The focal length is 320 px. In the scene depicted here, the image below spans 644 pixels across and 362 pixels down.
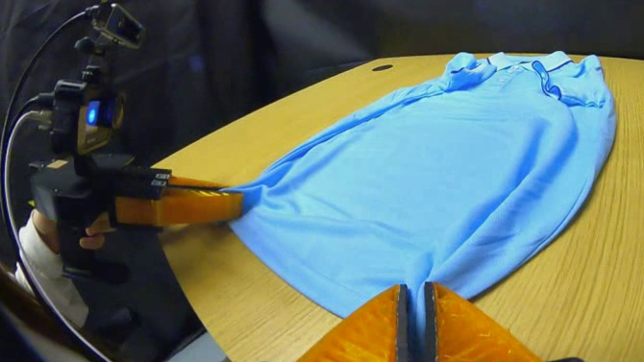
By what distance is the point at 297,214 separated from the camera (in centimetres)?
27.9

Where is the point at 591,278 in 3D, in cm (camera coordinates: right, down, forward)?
(15.0, 7.2, 12.0)

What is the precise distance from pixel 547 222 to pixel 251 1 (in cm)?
111.0

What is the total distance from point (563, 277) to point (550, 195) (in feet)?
0.27

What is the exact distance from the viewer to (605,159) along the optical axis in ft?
0.62

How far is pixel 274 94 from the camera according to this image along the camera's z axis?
1109 mm

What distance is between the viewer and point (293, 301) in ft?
0.67

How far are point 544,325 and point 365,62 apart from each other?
0.89 metres

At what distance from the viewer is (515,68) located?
0.42 meters

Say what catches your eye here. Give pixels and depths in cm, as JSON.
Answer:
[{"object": "shirt", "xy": [444, 180], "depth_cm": 25.3}]

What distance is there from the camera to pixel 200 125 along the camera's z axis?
1.04 metres

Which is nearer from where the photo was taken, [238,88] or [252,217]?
[252,217]

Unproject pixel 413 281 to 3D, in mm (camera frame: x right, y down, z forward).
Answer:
(51, 69, 169)

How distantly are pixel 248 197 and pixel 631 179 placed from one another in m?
0.36

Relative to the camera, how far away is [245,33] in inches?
35.81

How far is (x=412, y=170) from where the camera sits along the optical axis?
0.28m

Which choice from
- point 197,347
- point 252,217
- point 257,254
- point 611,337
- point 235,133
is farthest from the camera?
point 197,347

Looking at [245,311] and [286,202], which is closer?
[245,311]
